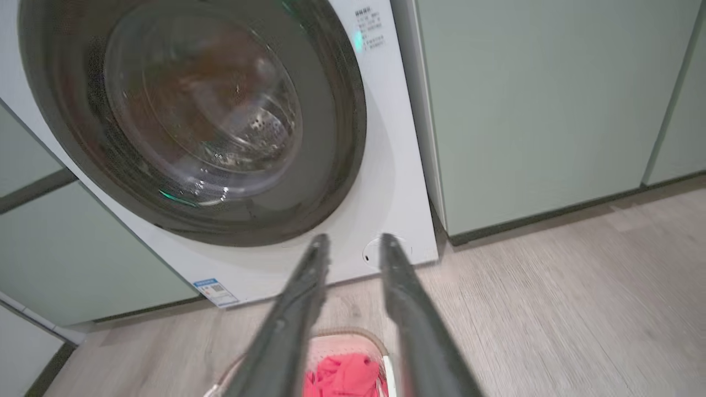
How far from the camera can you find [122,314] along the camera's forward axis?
788 millimetres

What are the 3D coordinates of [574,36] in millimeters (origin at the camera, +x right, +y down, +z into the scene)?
(343, -245, 397)

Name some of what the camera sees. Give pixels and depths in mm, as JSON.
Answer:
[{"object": "basket", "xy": [353, 337], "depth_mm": 436}]

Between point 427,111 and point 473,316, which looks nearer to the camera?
point 427,111

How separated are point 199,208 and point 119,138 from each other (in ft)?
0.564

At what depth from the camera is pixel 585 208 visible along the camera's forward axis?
2.176ft

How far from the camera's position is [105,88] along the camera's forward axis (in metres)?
0.396

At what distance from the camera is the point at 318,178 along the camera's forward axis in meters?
0.472

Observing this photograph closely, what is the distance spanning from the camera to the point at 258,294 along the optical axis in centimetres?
70.9

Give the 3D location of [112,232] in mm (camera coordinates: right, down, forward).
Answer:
(-526, 80, 582)

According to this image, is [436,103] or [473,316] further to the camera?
[473,316]

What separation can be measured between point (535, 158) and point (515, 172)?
0.142 ft

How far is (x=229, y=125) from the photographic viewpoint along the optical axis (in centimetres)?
46.9

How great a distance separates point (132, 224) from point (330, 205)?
42.8cm

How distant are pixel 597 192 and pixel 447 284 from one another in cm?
38.0

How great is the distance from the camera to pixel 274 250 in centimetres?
60.5

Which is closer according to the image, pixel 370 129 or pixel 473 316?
pixel 370 129

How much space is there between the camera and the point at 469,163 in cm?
51.0
